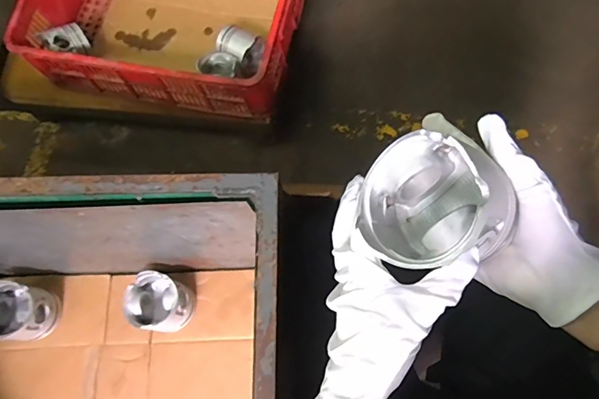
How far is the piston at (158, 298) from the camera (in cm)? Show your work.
Edge pixels: (122, 301), (195, 301)
Physical span: about 12.7 cm
Span in pixels = 195 - 122 = 73 px
Focal length: about 420 px
Distance from the camera = focal length * physical span / span in pixels = 420 * 12.7 / 73 = 73.1 cm
